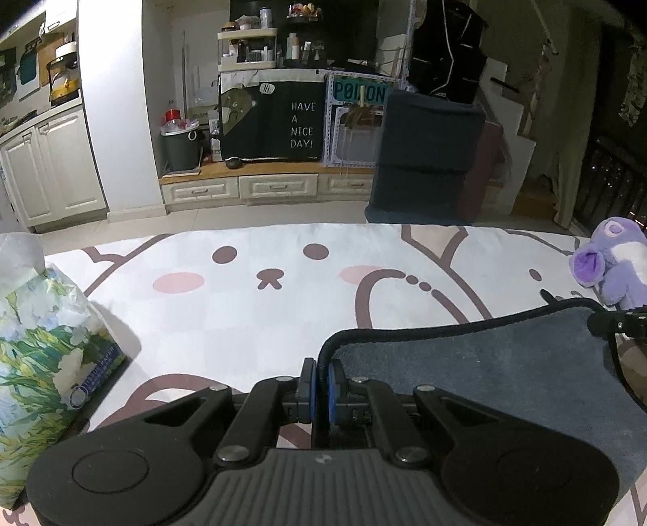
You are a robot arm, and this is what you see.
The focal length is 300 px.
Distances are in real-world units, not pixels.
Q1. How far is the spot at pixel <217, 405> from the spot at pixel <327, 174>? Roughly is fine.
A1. 180 cm

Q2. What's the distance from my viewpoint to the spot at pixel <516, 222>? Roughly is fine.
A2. 202 cm

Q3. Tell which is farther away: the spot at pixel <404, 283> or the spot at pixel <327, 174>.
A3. the spot at pixel <327, 174>

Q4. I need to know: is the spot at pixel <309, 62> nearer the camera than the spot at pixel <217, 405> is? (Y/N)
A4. N

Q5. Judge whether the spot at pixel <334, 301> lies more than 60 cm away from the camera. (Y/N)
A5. N

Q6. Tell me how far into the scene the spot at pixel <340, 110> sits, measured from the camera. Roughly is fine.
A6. 146 cm

